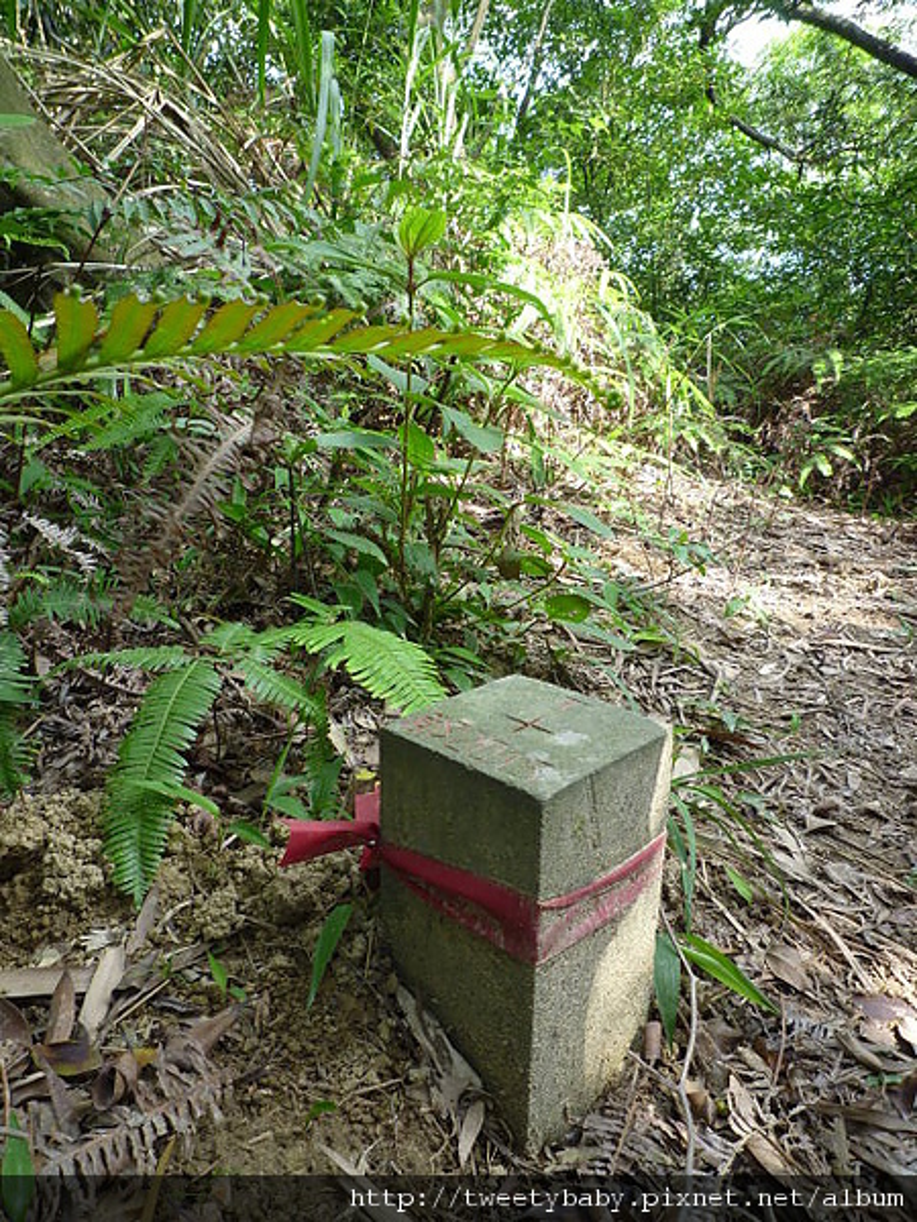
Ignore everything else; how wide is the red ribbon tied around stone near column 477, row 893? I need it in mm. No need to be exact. 30mm.
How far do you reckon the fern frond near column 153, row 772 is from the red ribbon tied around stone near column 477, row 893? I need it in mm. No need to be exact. 214mm.
